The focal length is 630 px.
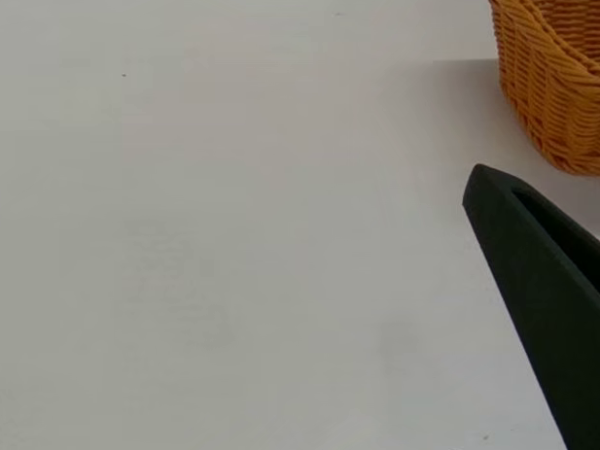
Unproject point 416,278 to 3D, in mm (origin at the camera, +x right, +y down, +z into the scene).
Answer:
(64, 30, 373)

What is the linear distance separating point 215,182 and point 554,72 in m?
0.213

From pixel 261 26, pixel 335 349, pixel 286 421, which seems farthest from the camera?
pixel 261 26

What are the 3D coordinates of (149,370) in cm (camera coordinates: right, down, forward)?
(-7.7, 7.4, 31.0)

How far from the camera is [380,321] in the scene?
1.142 ft

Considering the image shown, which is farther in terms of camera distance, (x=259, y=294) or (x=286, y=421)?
(x=259, y=294)

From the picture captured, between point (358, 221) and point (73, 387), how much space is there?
198mm

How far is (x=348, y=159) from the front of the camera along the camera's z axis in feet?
1.457

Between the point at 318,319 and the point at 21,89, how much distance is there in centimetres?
30.9

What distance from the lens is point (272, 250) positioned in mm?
377

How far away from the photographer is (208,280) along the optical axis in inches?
13.99

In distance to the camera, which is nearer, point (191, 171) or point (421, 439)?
point (421, 439)

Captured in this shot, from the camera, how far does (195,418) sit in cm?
29.5

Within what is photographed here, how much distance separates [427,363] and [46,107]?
0.329 metres

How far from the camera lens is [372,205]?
1.356ft

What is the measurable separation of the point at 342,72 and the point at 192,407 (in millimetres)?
323

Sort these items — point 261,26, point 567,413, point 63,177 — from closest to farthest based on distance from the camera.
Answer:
point 567,413 → point 63,177 → point 261,26

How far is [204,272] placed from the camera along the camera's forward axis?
14.17 inches

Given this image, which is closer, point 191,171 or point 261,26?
point 191,171

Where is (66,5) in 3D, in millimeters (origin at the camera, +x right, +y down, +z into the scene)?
(-226, -214, 575)

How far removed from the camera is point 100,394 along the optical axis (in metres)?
0.298

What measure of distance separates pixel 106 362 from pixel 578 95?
0.994 ft

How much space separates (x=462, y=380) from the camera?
32.8 centimetres
